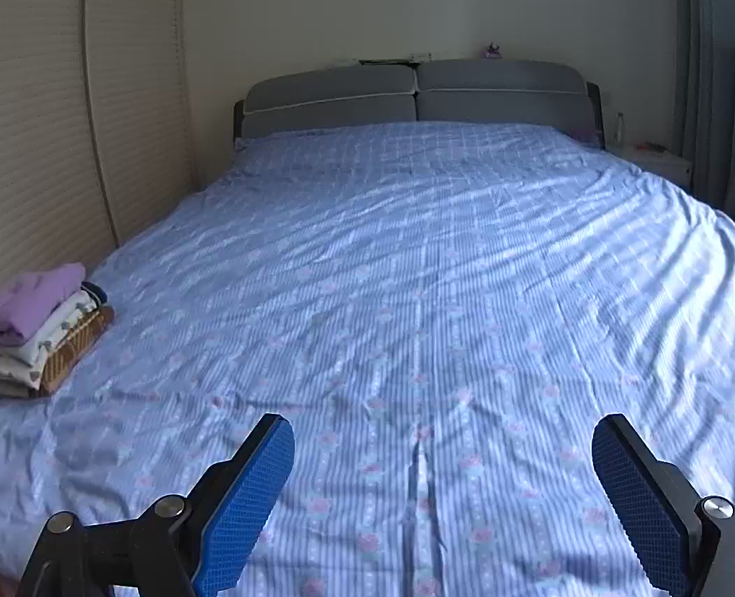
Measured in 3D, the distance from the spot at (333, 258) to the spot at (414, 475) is 0.476 m.
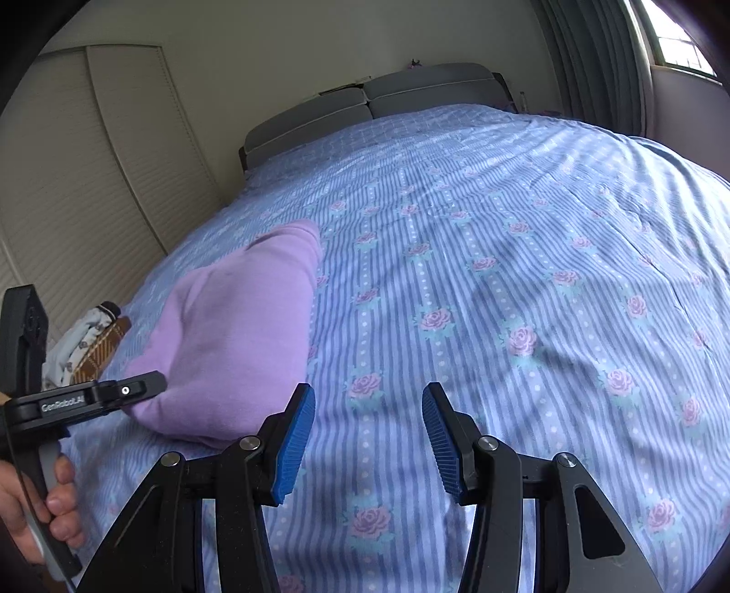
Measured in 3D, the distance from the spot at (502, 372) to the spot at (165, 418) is 0.221 m.
